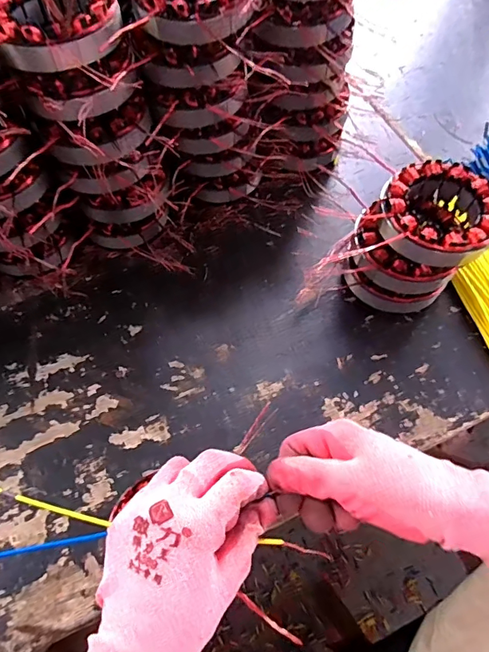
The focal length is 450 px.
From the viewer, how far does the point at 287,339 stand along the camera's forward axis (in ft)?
1.299

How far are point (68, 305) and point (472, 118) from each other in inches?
19.41

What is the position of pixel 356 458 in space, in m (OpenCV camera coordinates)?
(0.067, 0.080, 0.270)

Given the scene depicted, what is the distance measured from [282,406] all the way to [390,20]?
1.828ft

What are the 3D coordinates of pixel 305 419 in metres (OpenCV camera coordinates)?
(0.048, 0.076, 0.360)

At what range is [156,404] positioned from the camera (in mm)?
359

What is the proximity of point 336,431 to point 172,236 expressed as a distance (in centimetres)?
25.1

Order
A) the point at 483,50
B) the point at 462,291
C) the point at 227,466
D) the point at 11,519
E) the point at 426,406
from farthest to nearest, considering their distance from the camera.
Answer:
the point at 483,50 > the point at 462,291 > the point at 426,406 > the point at 11,519 > the point at 227,466

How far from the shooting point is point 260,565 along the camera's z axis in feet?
2.631

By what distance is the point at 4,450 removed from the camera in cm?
33.5

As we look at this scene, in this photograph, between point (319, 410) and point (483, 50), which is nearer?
point (319, 410)

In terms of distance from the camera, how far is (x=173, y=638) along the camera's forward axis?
0.219 meters

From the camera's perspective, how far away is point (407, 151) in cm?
50.4

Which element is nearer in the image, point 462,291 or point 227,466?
point 227,466

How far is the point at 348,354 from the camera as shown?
1.282ft

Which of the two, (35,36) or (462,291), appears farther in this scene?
(462,291)

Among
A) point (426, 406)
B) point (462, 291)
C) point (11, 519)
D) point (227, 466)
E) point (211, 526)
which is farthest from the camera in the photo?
point (462, 291)

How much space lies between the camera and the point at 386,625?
0.771 metres

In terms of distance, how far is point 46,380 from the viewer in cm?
36.6

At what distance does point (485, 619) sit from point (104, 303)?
0.449 meters

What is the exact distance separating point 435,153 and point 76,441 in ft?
1.530

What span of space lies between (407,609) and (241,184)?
77.2 centimetres

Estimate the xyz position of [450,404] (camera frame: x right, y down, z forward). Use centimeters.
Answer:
(16.7, 6.5, 37.2)
